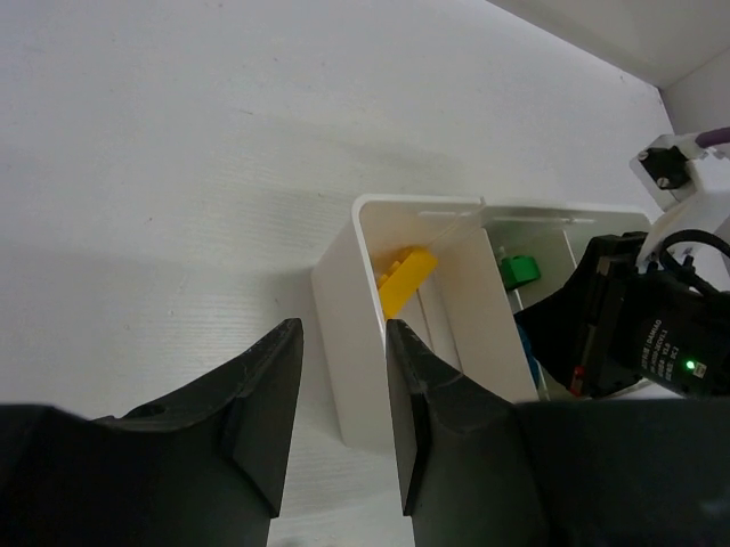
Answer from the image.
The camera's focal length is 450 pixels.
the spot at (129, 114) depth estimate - 28cm.
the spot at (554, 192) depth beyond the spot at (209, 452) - 43cm.
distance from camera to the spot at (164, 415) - 7cm.
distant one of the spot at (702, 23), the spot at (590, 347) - The spot at (702, 23).
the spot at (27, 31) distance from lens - 27cm.
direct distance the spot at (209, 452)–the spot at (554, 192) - 50cm.
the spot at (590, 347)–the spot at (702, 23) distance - 69cm.
